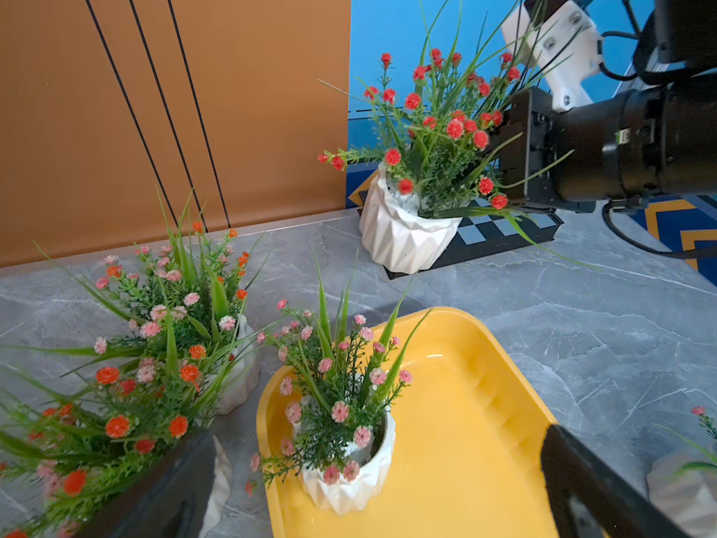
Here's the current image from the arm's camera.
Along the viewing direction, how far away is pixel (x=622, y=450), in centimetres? approx. 35.8 cm
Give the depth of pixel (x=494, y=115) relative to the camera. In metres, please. approx. 0.207 m
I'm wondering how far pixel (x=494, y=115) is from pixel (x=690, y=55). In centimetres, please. approx. 9.4 cm
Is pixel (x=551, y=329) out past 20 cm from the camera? yes
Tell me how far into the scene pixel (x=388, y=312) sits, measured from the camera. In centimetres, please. approx. 46.0 cm
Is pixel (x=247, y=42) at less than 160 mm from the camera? no
